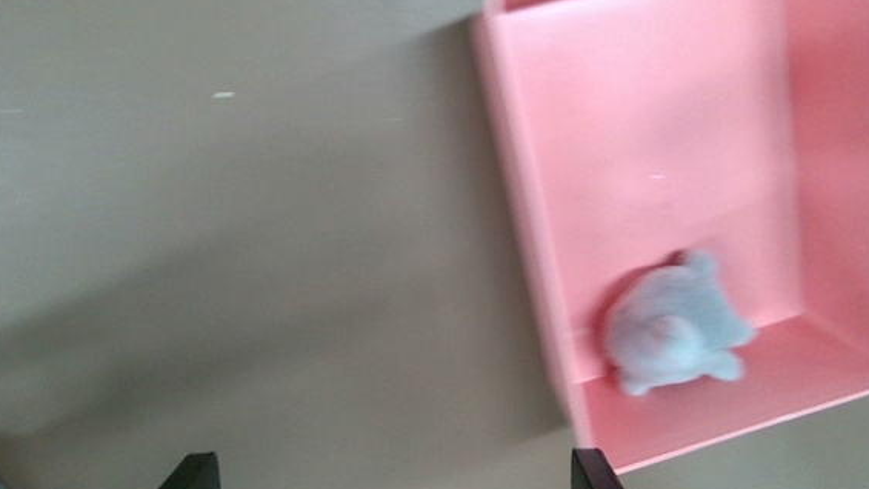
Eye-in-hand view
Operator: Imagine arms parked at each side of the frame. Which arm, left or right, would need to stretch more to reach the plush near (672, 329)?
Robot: left
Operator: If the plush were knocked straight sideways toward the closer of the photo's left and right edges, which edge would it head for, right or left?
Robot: right
